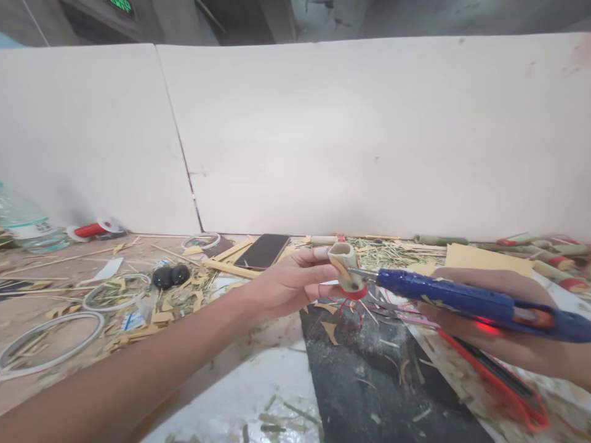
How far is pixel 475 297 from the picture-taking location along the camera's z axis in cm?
11.1

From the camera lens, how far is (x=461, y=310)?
11.6 cm

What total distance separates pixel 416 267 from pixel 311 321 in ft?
0.827

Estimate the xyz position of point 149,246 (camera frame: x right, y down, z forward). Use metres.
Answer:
(-0.347, 0.081, 0.485)

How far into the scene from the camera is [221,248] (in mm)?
466

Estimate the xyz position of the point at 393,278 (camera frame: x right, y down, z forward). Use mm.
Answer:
(70, 54, 134)

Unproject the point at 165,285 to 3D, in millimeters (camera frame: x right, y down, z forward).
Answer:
(-223, 146, 347)

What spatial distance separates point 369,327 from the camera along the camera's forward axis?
25.9cm

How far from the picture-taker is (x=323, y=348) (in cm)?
23.6

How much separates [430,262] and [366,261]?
5.40 inches

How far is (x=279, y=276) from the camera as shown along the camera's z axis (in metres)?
0.191

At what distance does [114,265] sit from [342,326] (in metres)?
0.459

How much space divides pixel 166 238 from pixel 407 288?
563 millimetres

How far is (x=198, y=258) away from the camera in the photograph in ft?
1.427

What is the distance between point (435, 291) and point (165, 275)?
40.2cm

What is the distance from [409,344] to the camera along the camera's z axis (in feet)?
0.775

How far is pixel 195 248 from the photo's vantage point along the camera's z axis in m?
0.457
